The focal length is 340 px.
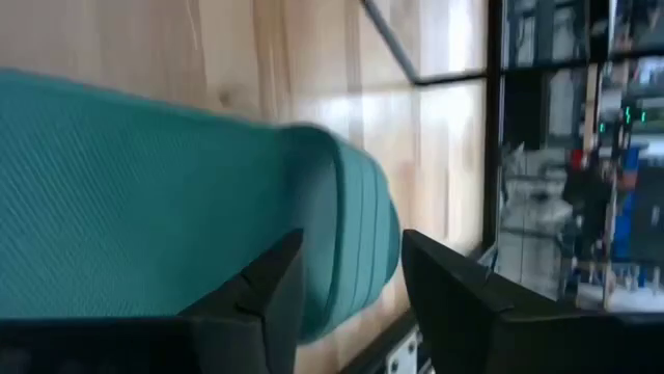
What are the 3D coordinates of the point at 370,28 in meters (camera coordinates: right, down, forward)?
(0.032, -0.121, 0.262)

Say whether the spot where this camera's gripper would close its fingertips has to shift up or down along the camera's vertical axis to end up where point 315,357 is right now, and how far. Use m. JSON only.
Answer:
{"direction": "down", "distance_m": 0.103}

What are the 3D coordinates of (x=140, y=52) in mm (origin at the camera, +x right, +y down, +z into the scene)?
(-79, -55, 140)

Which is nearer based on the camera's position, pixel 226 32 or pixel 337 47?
pixel 226 32

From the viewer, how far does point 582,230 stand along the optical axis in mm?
2703

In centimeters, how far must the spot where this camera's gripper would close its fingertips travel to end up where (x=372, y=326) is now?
21.0

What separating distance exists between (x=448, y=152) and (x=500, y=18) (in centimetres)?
22.6

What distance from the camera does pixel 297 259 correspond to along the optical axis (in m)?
0.084

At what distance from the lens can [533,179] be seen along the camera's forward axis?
2935 millimetres

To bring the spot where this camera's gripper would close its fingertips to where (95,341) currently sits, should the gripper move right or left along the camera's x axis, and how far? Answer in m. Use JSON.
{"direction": "left", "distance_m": 0.035}

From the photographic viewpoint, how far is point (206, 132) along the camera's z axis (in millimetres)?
164

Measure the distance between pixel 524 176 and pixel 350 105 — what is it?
321.9cm

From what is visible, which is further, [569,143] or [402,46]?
[569,143]

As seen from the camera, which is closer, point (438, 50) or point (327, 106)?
point (327, 106)

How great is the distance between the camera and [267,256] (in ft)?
0.274

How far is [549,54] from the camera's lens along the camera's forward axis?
8.343ft

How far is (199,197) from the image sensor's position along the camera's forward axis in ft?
0.541

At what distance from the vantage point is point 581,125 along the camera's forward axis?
8.606 feet

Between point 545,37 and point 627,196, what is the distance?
1346 mm

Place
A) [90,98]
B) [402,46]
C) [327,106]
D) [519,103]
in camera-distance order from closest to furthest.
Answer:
[90,98], [327,106], [402,46], [519,103]

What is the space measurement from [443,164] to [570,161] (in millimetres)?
2978

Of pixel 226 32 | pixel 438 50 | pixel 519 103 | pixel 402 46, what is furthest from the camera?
pixel 519 103

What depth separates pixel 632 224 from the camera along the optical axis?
2509mm

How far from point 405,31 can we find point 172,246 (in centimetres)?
26.0

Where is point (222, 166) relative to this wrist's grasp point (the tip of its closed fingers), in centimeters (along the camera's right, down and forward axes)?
(-6.5, -2.7, 6.3)

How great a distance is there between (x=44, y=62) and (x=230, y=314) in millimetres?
120

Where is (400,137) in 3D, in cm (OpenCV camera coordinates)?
(6.5, -4.2, 31.0)
